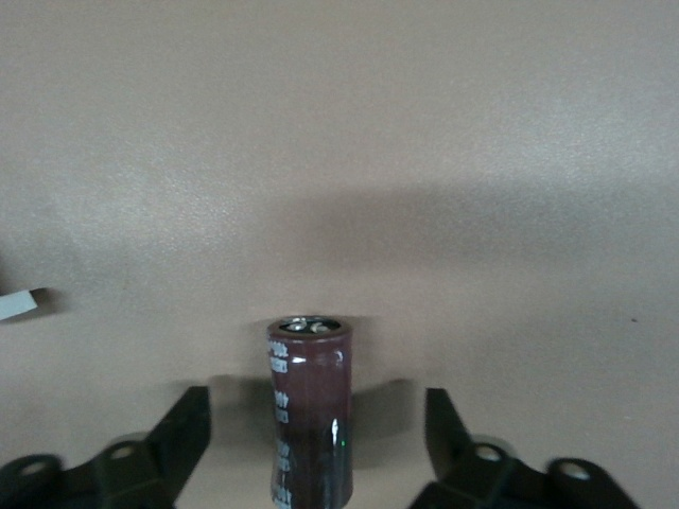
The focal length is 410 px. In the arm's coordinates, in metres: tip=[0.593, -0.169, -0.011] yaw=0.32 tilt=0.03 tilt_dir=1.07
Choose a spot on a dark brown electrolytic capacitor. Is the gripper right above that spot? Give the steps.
Dark brown electrolytic capacitor: at (309, 408)
Going straight down, the gripper lands at: (317, 414)
Gap right in the image ≈ 0.000 m
Gap up in the image ≈ 0.018 m
Image right, in the arm's axes = (cos(yaw), sin(yaw)) = (cos(0.32), sin(0.32)) = (0.949, 0.315)
Image up, in the arm's axes = (-sin(yaw), cos(yaw)) = (-0.315, 0.949)
Move = gap right × image right + gap up × image up = 0.000 × (0.949, 0.315) + 0.018 × (-0.315, 0.949) = (-0.006, 0.017) m
Goal = tip + move = (0.593, -0.169) + (-0.006, 0.017) = (0.587, -0.152) m
Length of the move = √((-0.006)² + 0.017²) = 0.018 m
Lined up (within 0.02 m)? 0.018 < 0.02, so yes
